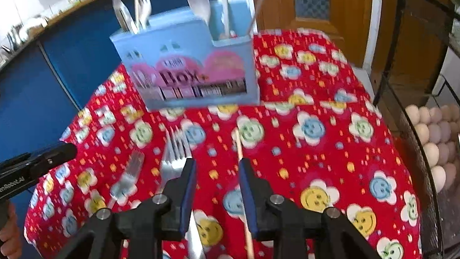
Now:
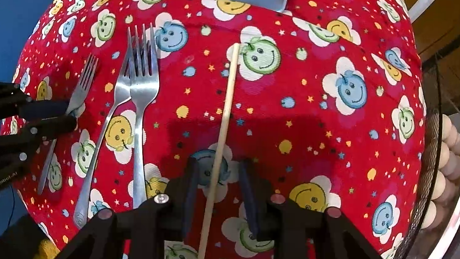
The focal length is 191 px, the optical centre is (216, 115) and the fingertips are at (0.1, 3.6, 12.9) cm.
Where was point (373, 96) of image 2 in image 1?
[329, 125]
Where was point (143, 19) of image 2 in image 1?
[172, 126]
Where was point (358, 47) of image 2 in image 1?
[309, 104]
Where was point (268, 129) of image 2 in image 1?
[270, 169]
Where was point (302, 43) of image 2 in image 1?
[274, 117]
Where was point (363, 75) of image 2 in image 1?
[317, 118]
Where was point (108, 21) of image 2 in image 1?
[146, 130]
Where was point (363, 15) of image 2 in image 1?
[310, 82]
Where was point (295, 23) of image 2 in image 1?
[267, 108]
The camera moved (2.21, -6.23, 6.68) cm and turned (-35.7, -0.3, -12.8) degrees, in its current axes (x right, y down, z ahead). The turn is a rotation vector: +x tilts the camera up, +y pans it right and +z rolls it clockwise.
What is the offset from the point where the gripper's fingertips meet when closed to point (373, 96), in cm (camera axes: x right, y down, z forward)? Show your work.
In image 1: (329, 125)
Lens distortion: too large to triangulate
Depth ~ 11.1 cm
Right of the camera ~ 12.4 cm
Down from the camera ~ -1.5 cm
From the fingertips = (right, down, depth) - fingertips = (12.4, -1.5, 11.1) - (0.1, 3.6, 12.9) = (12.3, -5.1, -1.8) cm
Between the fingers? no
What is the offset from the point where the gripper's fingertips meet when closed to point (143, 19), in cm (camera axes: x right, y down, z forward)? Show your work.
In image 1: (172, 126)
Lens distortion: too large to triangulate
Depth ~ 14.5 cm
Right of the camera ~ -6.6 cm
Down from the camera ~ -8.6 cm
From the fingertips = (right, down, depth) - fingertips = (-6.6, -8.6, 14.5) - (0.1, 3.6, 12.9) = (-6.7, -12.2, 1.6) cm
Between the fingers? no
